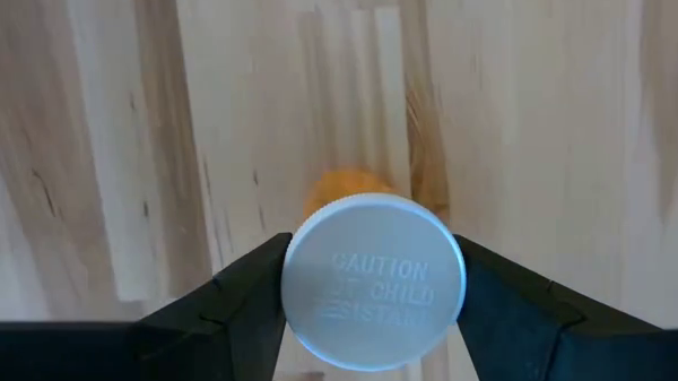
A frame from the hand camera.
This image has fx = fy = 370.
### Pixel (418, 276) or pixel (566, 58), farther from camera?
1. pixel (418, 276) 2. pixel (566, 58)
2

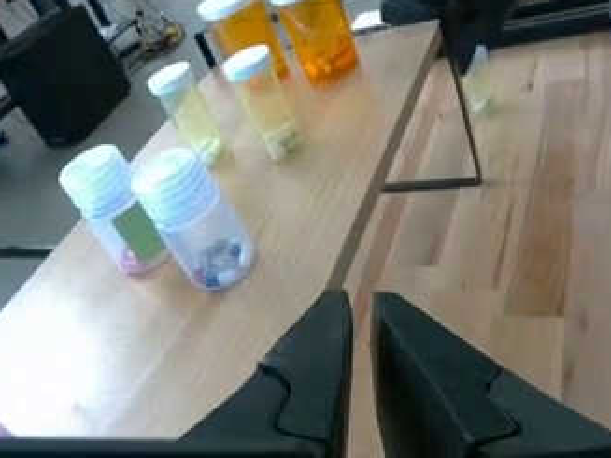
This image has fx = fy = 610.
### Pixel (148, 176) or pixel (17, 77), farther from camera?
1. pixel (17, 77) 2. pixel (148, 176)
1

